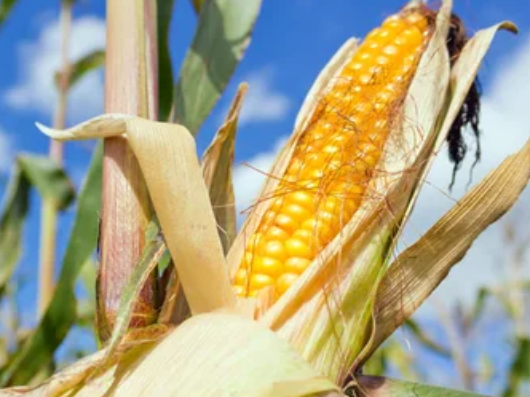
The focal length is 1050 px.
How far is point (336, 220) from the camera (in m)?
0.46
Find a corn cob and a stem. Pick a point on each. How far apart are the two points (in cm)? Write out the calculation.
Corn cob: pixel (336, 153), depth ~ 47.6 cm
Stem: pixel (125, 101), depth ~ 46.7 cm
Gap in the image plane ~ 9.8 cm
Depth gap = 47.6 - 46.7 = 0.9 cm
Straight-line distance = sqrt(gap in the image plane**2 + depth gap**2) = sqrt(9.8**2 + 0.9**2) = 9.8 cm
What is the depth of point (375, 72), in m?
0.50
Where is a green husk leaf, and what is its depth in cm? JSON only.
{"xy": [450, 238], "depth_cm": 44.8}
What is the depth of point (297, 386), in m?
0.36
